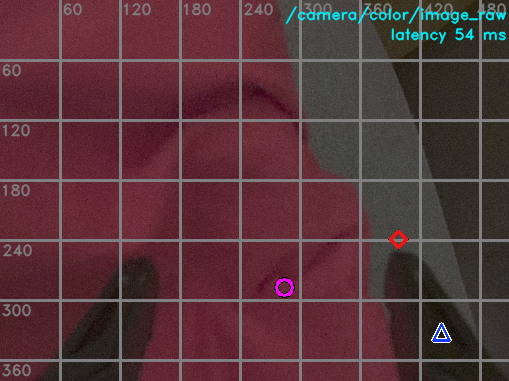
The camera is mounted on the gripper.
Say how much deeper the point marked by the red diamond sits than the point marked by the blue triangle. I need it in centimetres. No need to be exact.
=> 16 centimetres
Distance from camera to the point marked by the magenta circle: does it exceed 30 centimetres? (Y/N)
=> N
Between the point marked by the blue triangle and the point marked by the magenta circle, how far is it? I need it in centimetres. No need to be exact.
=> 8 centimetres
